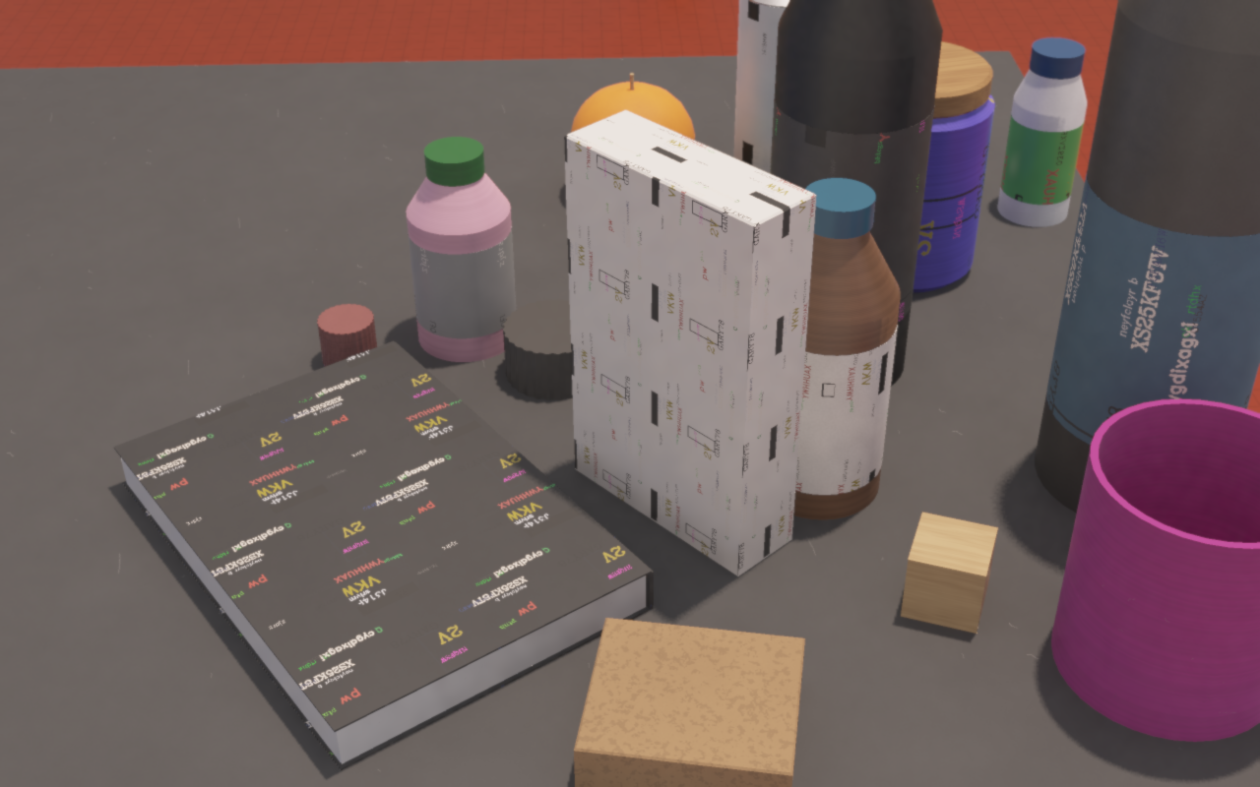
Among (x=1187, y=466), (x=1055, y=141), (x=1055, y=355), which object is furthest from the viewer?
(x=1055, y=141)

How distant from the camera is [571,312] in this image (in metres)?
0.704

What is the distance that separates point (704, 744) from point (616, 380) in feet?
0.600

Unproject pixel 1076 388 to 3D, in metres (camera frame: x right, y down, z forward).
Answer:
(0.200, -0.002, 0.701)

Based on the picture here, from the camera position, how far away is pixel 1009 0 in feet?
11.077

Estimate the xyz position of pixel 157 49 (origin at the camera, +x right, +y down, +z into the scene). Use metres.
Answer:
(-0.962, -0.700, 3.184)

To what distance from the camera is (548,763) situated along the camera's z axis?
23.90 inches

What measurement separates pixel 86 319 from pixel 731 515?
40.7 centimetres

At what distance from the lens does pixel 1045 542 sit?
71.2 cm

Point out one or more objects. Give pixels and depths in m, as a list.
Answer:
- box [689, 708]: 0.598 m
- bottle [461, 254]: 0.795 m

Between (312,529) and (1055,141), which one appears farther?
(1055,141)

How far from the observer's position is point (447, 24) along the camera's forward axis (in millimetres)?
3286

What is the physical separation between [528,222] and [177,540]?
337mm

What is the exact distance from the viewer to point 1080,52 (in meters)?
0.899

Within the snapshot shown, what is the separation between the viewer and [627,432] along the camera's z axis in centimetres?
71.0

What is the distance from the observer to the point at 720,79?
1.128 meters

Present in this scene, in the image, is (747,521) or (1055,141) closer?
(747,521)

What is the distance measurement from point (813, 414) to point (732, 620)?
3.84 inches
